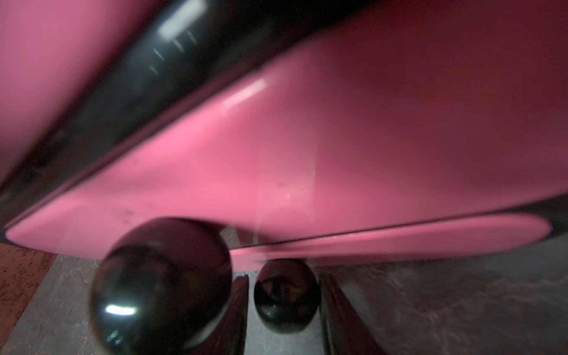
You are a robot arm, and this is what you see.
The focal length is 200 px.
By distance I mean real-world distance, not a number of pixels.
The Euclidean distance from pixel column 373, row 340 to pixel column 285, row 308 measures 34 mm.
The range from the camera to pixel column 294, row 283 is 85 mm.
Going straight from pixel column 445, row 312 to pixel column 294, row 283 covers 68 mm.
Going straight from pixel column 480, row 274 to pixel column 347, row 294 covers 59 mm.
